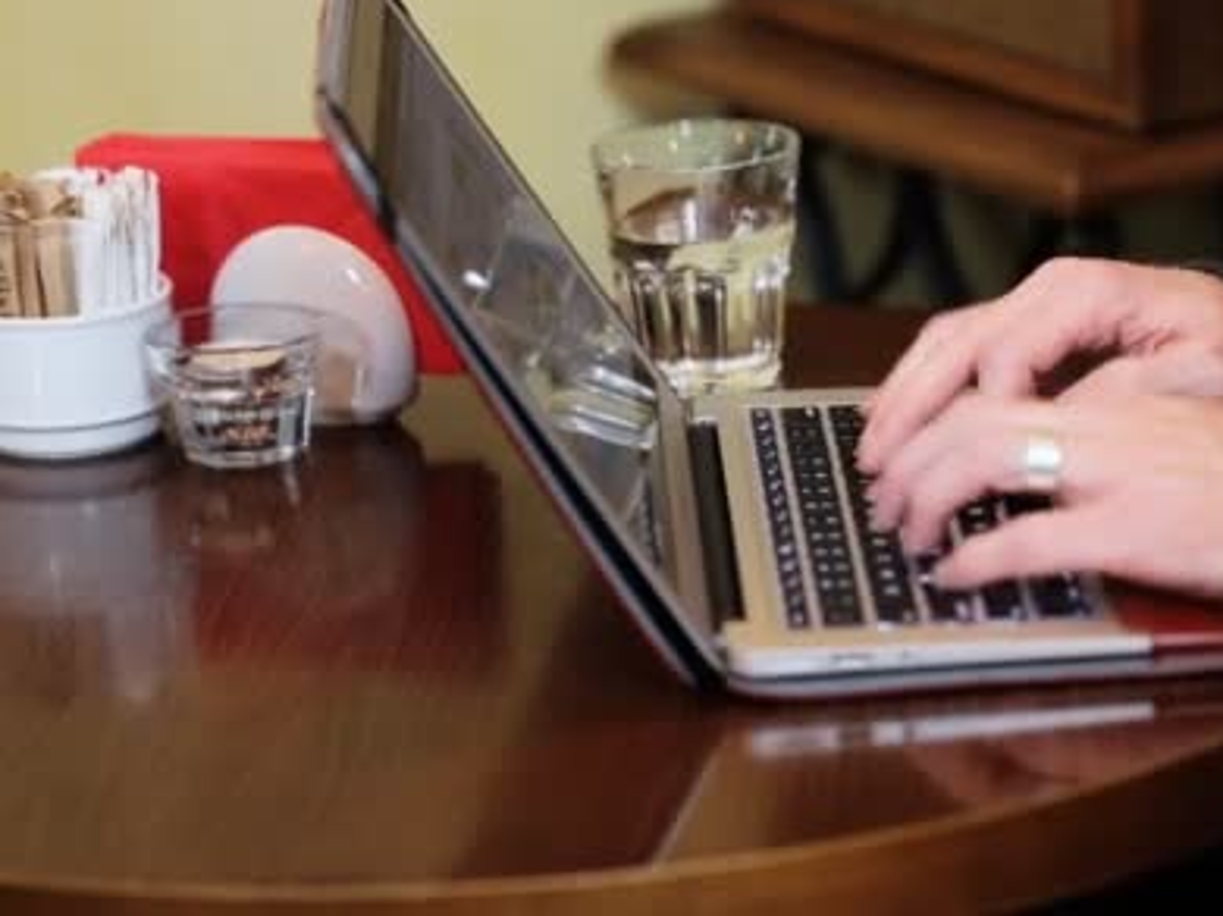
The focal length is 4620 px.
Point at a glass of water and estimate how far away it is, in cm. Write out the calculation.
Location: (704, 243)
Edges: (685, 120), (722, 390)
Apparent size = √((722 - 685)² + (390 - 120)²) = 273 px
Actual size ≈ 9.8 cm
Depth = focal length · actual size / apparent size = 4620 · 9.8 / 273 = 165.8 cm
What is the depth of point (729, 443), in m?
1.509
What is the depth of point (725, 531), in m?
1.423
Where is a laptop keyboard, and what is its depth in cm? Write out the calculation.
Location: (863, 556)
Edges: (757, 459), (1092, 616)
Apparent size = √((1092 - 757)² + (616 - 459)²) = 370 px
Actual size ≈ 11.3 cm
Depth = focal length · actual size / apparent size = 4620 · 11.3 / 370 = 141.1 cm
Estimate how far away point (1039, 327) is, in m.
1.472
